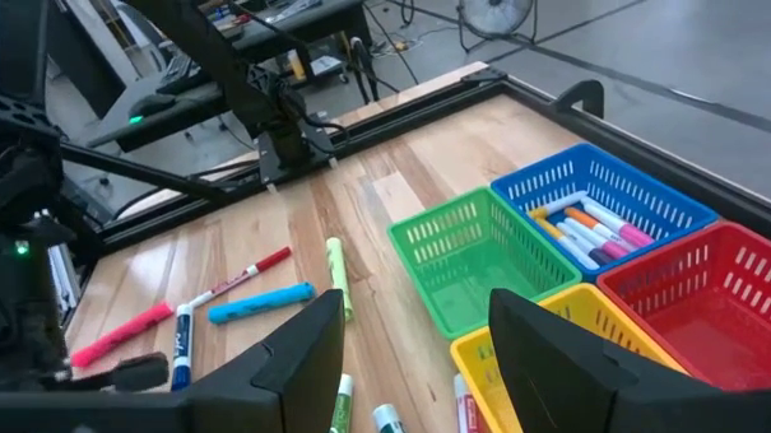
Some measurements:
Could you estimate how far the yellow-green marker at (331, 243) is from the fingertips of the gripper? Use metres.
0.38 m
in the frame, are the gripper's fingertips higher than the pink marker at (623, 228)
No
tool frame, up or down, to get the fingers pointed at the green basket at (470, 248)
Down
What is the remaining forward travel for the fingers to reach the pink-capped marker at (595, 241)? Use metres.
0.26 m
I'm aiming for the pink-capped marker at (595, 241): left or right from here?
Right
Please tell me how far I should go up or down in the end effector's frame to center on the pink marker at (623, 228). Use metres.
0.07 m down
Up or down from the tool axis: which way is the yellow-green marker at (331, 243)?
Down
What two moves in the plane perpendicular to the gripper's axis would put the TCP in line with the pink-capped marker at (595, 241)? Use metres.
0.19 m to the right, then 0.08 m down
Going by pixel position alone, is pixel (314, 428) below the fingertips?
Yes
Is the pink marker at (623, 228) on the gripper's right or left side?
Right
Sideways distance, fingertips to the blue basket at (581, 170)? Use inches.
8 in to the right
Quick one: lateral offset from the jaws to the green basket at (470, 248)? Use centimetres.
9 cm to the right
